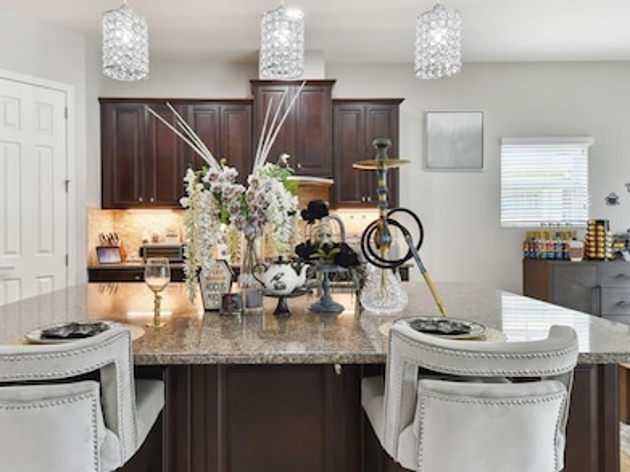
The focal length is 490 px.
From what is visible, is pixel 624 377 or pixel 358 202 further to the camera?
pixel 358 202

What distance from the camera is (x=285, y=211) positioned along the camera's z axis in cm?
192

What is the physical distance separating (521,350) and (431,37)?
186 cm

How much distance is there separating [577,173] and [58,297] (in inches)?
206

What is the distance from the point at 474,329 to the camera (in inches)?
61.5

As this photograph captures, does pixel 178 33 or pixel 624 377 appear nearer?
pixel 624 377

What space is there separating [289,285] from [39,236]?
3.12 meters

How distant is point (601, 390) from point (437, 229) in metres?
3.67

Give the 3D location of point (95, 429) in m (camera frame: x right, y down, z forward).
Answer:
(-0.54, 0.48, 1.17)

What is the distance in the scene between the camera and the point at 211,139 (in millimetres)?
4677

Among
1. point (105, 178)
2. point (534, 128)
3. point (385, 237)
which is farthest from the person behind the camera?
point (534, 128)

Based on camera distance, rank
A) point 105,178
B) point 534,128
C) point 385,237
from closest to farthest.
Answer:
point 385,237
point 105,178
point 534,128

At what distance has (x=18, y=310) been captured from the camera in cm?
198

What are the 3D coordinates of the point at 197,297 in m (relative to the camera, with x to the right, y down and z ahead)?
(-0.58, 0.30, 2.34)

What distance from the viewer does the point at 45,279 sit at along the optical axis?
4083 millimetres

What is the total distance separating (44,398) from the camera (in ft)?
3.65

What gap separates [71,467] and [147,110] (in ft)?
13.3

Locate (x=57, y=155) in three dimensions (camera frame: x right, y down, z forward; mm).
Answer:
(-2281, -712, 4142)

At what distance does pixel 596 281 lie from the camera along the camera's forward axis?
4930mm

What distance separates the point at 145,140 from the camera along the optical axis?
15.2 feet

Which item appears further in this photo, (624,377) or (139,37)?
(624,377)

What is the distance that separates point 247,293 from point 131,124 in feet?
10.8

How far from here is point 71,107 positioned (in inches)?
167
